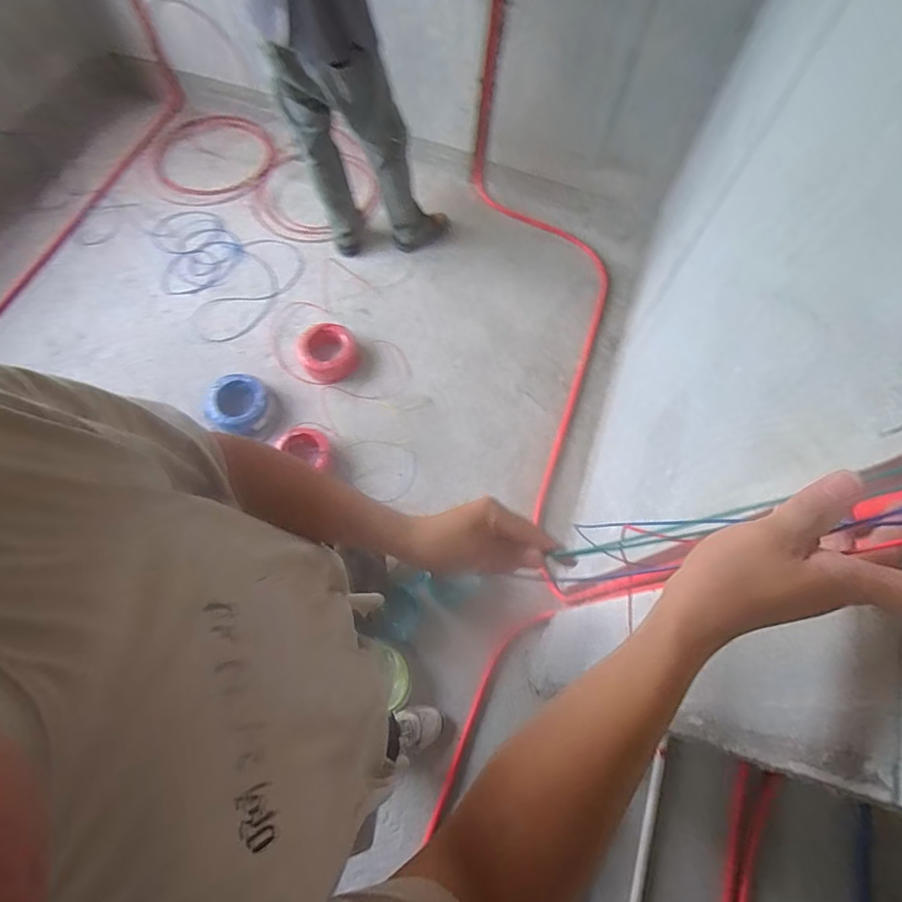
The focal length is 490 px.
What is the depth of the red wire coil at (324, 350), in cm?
184.4
